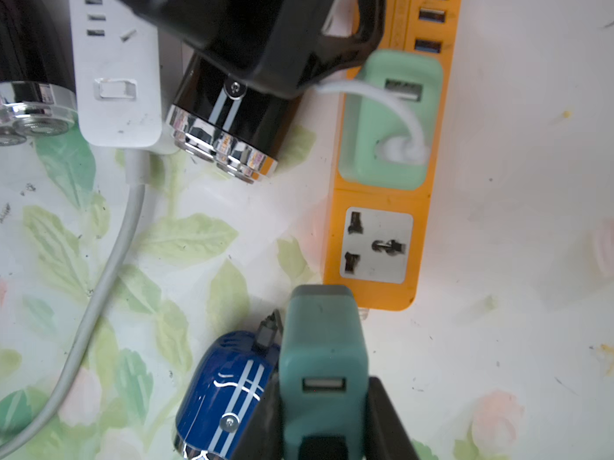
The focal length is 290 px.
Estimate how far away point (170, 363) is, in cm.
18.6
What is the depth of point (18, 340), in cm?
18.1
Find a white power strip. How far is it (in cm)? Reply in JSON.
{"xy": [114, 64], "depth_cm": 14.0}
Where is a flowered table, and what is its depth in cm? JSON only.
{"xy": [591, 132], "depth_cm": 17.7}
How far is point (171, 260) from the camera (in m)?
0.178
